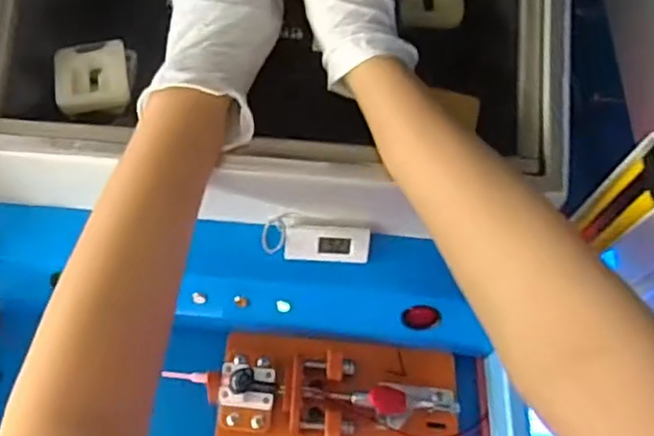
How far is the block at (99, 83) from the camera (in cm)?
45.4
